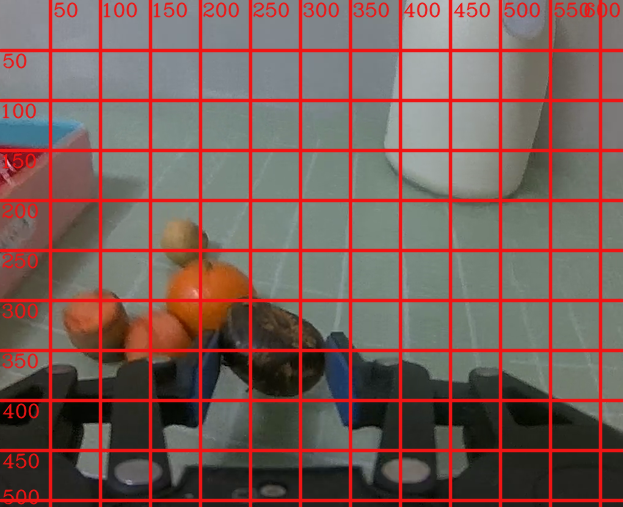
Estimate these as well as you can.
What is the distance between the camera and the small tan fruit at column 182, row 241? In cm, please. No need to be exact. ~25 cm
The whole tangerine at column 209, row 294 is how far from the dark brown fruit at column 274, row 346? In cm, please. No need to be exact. ~7 cm
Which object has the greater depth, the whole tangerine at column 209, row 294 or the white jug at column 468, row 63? the white jug
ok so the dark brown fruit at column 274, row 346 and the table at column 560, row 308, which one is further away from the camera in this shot the table
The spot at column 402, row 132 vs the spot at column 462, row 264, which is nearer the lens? the spot at column 462, row 264
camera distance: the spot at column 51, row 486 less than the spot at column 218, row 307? yes
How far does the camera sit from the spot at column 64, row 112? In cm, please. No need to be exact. ~48 cm
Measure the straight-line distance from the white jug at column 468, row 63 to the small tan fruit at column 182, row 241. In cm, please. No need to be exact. ~23 cm
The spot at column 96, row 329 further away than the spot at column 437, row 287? no
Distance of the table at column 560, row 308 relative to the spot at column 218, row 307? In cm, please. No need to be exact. ~21 cm
